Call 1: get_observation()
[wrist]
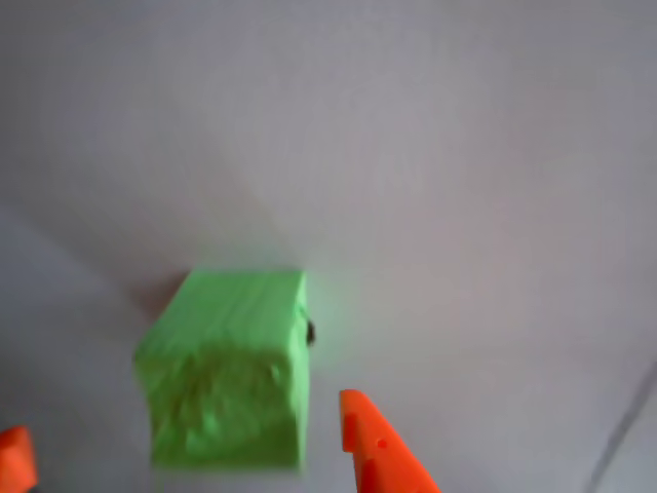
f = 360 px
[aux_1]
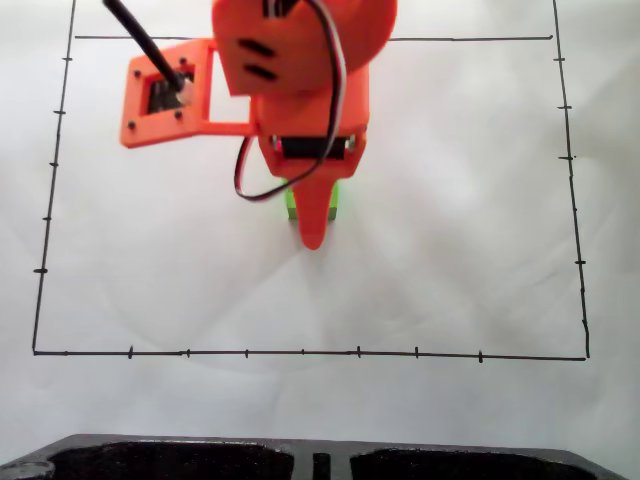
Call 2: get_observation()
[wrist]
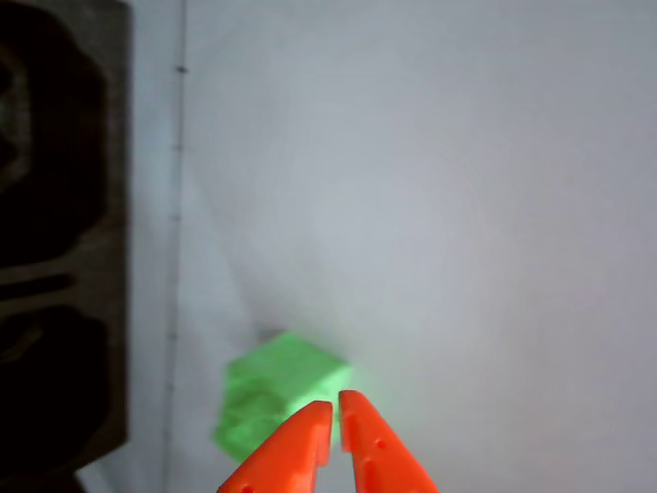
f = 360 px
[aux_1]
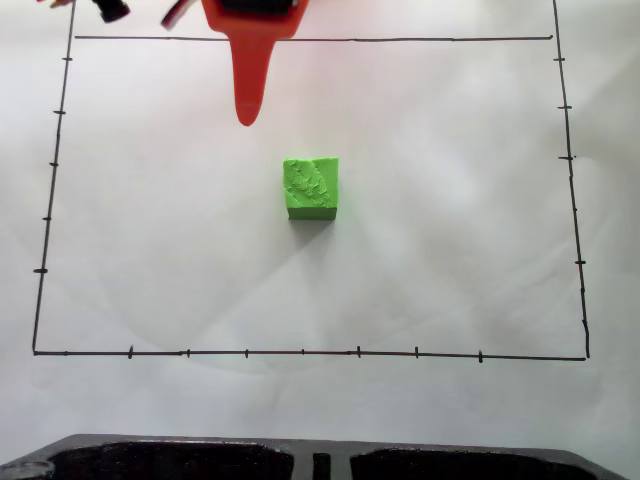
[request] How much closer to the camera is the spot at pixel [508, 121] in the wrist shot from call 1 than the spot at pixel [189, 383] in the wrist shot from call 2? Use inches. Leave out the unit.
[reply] 3.8
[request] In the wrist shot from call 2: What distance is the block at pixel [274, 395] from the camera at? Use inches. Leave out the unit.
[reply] 4.4
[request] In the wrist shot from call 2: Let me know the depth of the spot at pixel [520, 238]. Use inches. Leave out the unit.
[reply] 3.6
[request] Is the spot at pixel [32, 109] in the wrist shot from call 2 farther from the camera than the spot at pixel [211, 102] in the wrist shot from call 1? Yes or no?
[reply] yes
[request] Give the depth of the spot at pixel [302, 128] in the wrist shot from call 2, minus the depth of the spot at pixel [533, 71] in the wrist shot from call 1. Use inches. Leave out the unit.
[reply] 1.3
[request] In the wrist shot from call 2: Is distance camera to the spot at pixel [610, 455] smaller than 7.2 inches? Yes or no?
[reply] yes
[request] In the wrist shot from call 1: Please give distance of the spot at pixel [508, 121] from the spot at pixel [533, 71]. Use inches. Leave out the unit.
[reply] 0.5
